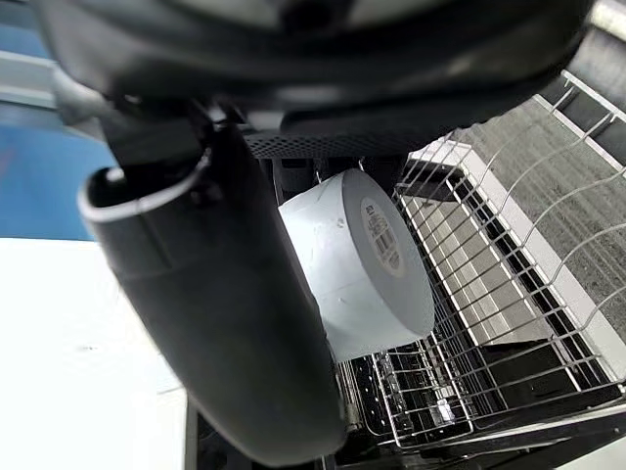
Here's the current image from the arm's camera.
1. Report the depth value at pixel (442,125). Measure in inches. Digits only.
2.4
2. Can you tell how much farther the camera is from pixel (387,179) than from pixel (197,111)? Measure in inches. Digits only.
3.0
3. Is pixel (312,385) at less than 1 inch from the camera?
no
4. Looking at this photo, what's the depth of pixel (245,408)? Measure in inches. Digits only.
2.5
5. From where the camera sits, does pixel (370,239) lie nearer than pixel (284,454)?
no
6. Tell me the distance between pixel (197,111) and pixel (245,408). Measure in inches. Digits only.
2.3
